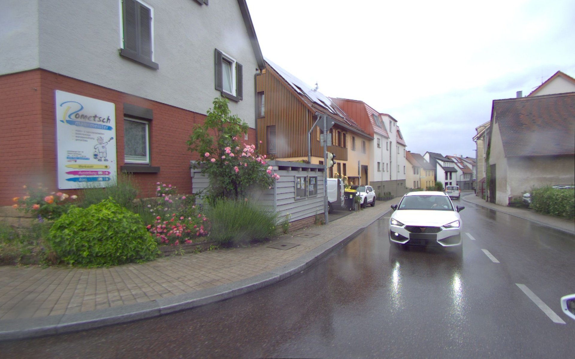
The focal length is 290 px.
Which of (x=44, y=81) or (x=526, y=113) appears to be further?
(x=526, y=113)

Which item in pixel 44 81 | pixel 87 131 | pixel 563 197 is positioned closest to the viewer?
pixel 44 81

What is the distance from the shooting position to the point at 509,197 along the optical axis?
2460cm

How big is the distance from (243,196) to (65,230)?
158 inches

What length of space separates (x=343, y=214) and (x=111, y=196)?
1155cm

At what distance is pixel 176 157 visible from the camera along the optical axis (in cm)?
925

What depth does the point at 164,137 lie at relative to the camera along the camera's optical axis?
28.9 feet

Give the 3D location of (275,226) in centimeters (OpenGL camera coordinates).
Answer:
(-39, -123, -838)

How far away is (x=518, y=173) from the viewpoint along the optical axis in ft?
80.1

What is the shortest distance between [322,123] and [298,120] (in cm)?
916

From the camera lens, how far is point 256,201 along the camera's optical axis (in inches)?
340

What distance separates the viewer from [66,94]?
6329 millimetres

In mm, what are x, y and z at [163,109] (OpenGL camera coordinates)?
(-3756, 2053, -8736)

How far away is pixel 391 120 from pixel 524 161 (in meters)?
21.8

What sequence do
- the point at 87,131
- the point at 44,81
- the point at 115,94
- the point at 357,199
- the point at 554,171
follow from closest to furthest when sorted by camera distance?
the point at 44,81 < the point at 87,131 < the point at 115,94 < the point at 357,199 < the point at 554,171

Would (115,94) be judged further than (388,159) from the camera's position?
No

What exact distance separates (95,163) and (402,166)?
52.0 metres

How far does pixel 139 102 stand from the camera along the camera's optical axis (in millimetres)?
8048

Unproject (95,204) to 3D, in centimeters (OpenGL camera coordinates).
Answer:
(-354, -40, -538)

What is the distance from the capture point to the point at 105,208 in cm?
534

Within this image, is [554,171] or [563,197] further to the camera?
[554,171]

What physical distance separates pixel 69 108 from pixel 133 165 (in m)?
1.90

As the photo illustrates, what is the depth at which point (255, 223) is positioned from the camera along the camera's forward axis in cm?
721
